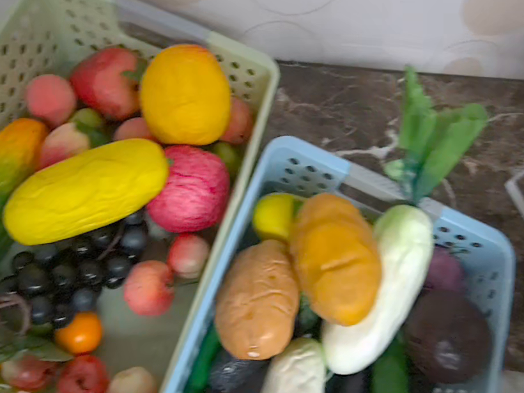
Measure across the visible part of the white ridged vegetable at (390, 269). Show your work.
Real size ~ 12.9 cm
Edge pixels: (337, 374), (421, 210)
Size in pixels = sqrt((421 - 337)**2 + (374 - 210)**2) = 184 px
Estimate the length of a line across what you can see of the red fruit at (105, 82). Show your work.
Real size ~ 5.5 cm
Edge pixels: (103, 115), (108, 48)
Size in pixels = sqrt((108 - 103)**2 + (115 - 48)**2) = 67 px
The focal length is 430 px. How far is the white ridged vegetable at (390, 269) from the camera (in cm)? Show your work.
Distance = focal length * real size / size in pixels = 430 * 12.9 / 184 = 30.1 cm
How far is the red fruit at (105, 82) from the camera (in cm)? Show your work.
Distance = focal length * real size / size in pixels = 430 * 5.5 / 67 = 35.3 cm
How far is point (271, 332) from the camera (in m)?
0.281
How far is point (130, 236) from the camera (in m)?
0.325
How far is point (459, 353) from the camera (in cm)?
29.5
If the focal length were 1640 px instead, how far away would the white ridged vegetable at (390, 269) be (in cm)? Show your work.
Distance = focal length * real size / size in pixels = 1640 * 12.9 / 184 = 115.0 cm
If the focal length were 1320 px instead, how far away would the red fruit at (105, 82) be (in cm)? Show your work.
Distance = focal length * real size / size in pixels = 1320 * 5.5 / 67 = 108.4 cm
